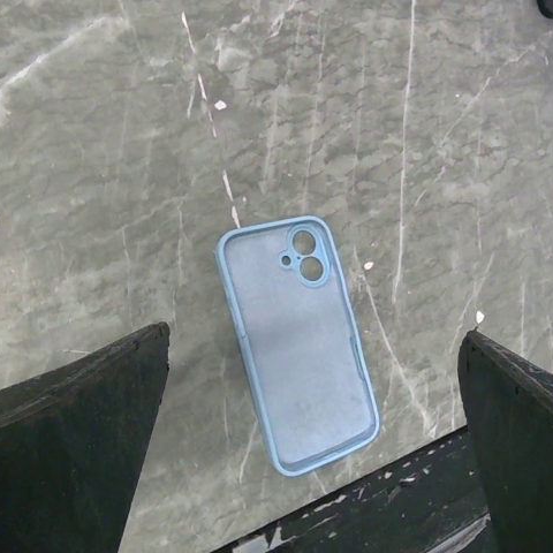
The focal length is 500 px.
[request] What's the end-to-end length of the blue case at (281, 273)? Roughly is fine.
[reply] 15 cm.
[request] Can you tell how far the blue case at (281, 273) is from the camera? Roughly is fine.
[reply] 32 cm.
